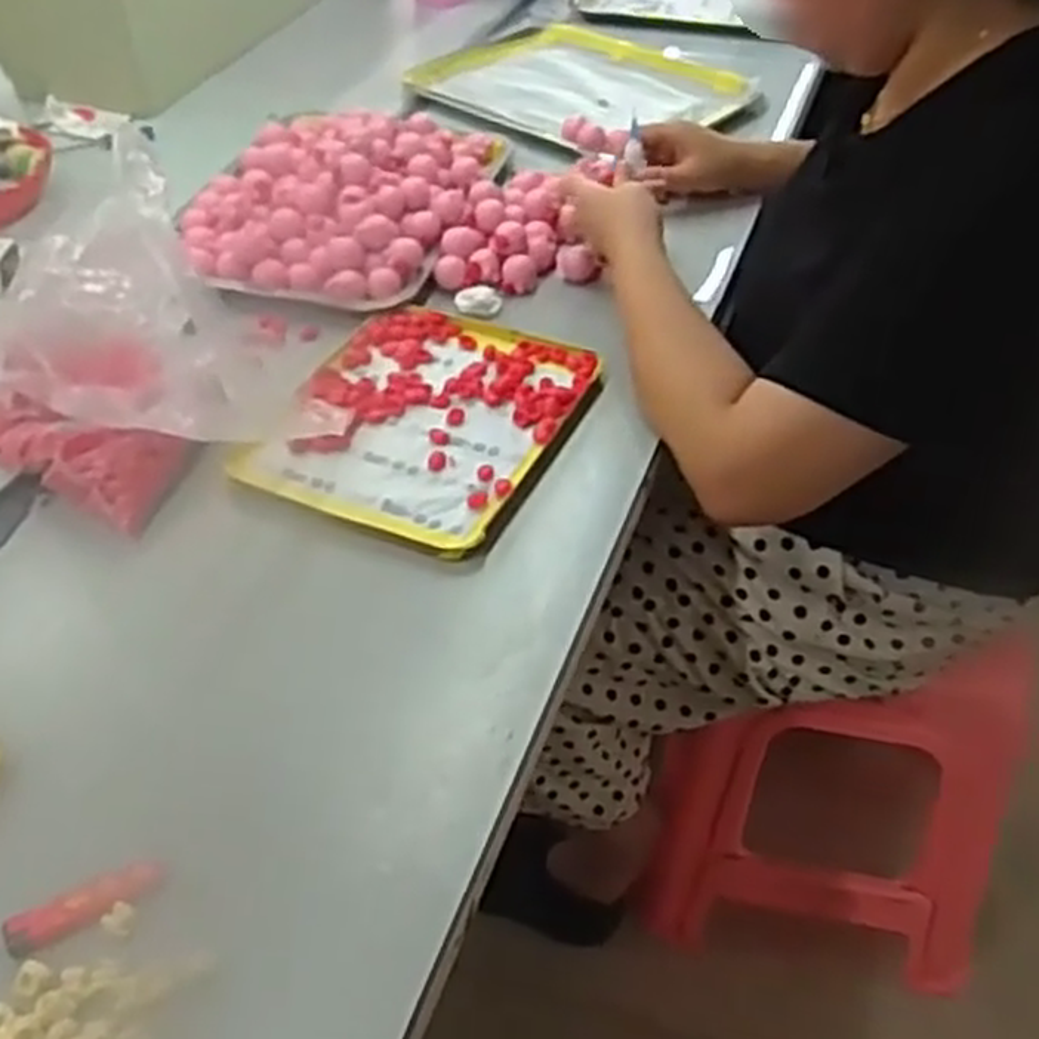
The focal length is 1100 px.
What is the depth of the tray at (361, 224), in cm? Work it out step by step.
Endpoints: (177, 224), (506, 146)
Real span ≈ 31.3 cm
Span in the image = √((506 − 177)² + (224 − 146)²) = 338 px
Depth = focal length × real span / span in the image = 1100 × 31.3 / 338 = 101.9 cm
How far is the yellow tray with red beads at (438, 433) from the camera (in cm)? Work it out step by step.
Endpoints: (227, 471), (599, 357)
Real span ≈ 29.0 cm
Span in the image = √((599 − 227)² + (471 − 357)²) = 389 px
Depth = focal length × real span / span in the image = 1100 × 29.0 / 389 = 82.0 cm
